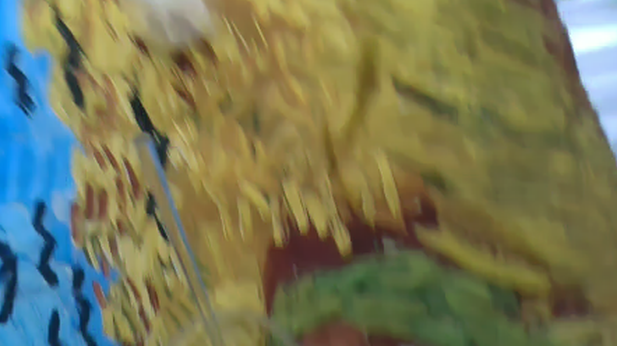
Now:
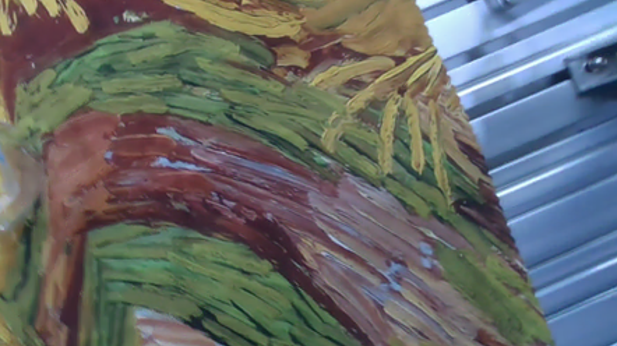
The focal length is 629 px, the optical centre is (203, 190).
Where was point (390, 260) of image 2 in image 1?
out of view
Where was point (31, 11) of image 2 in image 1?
[302, 227]
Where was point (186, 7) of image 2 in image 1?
[441, 246]
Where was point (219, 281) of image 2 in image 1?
out of view
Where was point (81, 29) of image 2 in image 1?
[343, 247]
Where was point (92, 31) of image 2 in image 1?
[353, 253]
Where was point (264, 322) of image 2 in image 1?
out of view
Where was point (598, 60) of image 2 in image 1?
out of view
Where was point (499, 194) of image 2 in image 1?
out of view
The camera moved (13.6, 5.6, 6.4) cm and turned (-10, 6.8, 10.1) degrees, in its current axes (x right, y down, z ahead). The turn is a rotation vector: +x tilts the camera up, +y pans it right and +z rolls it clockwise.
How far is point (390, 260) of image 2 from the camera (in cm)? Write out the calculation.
Match in image 1: out of view, so can't triangulate
Depth by eye: about 46.0 cm
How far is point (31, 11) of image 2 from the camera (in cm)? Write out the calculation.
Match in image 1: (302, 227)
Lens distortion: small
Corrected for the turn = (302, 227) rotated by (10, -6.8, -10.1) degrees = (222, 106)
Disparity in x = 222 - 31 = 191 px
Pixels from centre = 222 - 203 = 19 px
Depth = (focal length * move right - pixels from centre * move ahead) / disparity = (629 * 13.6 - 19 * 6.4) / 191 = (8554.4 - 121.6) / 191 = 8432.8 / 191 = 44.2 cm
